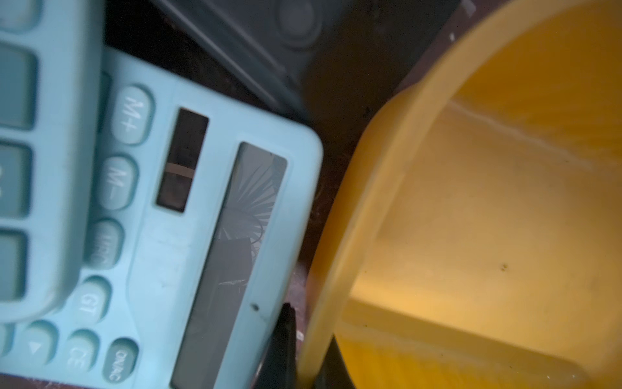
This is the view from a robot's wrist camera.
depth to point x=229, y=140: 2.7 inches
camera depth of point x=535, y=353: 5.3 inches
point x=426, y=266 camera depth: 4.8 inches
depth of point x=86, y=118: 2.4 inches
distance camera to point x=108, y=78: 2.5 inches
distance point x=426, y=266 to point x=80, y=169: 6.0 inches
